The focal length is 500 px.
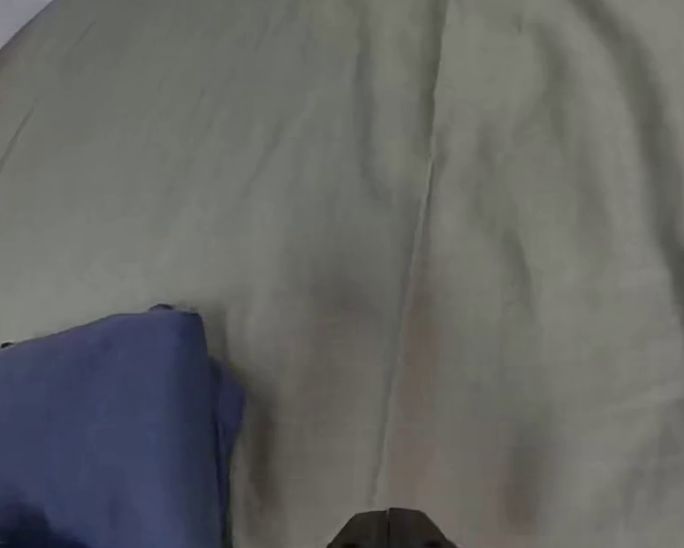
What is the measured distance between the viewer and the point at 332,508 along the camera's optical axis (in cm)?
15.0

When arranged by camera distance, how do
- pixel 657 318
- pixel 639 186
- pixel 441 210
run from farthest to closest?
pixel 441 210
pixel 639 186
pixel 657 318

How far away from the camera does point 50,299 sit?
0.287m

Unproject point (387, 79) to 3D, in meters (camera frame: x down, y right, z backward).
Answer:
(-0.095, 0.021, -0.234)

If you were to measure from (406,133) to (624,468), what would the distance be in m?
0.156

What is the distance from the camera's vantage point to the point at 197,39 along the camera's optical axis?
0.362 meters

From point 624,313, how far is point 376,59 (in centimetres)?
17.8

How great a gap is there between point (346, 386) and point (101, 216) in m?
0.217

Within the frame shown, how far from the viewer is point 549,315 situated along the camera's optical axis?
0.148 metres

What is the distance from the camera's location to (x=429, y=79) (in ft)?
0.726

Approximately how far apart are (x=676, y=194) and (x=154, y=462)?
203mm

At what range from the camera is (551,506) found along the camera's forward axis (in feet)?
0.400

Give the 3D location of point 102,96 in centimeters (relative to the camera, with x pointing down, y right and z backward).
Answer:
(-15.8, -21.2, -40.0)

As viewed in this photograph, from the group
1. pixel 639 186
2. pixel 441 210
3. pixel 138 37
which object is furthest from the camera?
pixel 138 37

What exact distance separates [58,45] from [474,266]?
71.7 cm

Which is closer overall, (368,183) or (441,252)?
(441,252)

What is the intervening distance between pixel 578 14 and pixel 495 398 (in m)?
0.185

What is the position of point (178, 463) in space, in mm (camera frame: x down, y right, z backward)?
(64, -57, -160)

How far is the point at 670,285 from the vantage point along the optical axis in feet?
0.440

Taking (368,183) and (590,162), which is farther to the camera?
(368,183)

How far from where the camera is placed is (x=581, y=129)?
17.4 cm

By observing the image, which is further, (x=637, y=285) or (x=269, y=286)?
(x=269, y=286)

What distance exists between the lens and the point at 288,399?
17.6 centimetres
